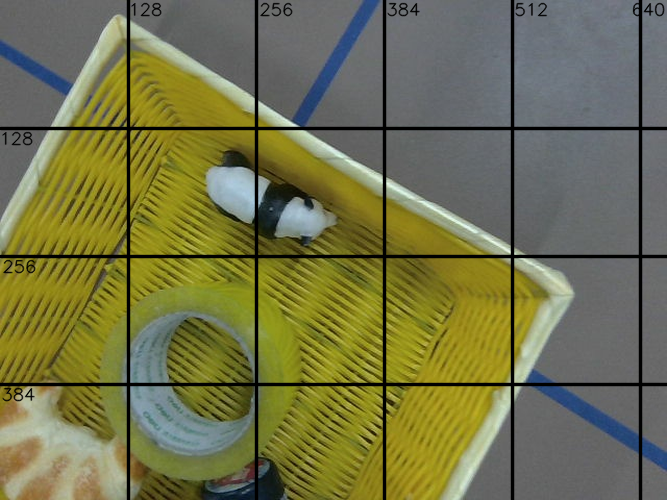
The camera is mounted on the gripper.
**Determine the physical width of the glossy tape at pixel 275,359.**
0.119 m.

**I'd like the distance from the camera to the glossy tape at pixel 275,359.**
0.275 m.

